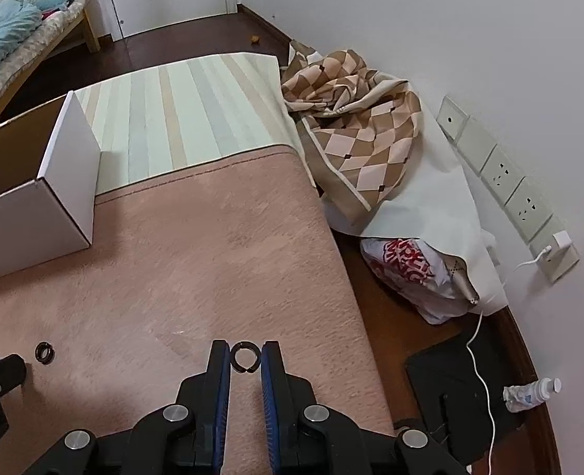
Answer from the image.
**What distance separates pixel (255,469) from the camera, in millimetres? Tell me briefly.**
Pixel (255,469) appears at a camera distance of 125 millimeters.

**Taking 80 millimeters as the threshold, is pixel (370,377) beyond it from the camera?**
yes

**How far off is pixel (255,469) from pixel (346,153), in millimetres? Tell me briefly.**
A straight line from pixel (346,153) to pixel (255,469) would be 630 millimeters long.

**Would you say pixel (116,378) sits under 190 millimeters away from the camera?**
yes

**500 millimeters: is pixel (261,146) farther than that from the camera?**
no

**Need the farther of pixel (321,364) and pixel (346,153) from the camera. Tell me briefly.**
Between pixel (321,364) and pixel (346,153), the greater distance from the camera belongs to pixel (346,153).

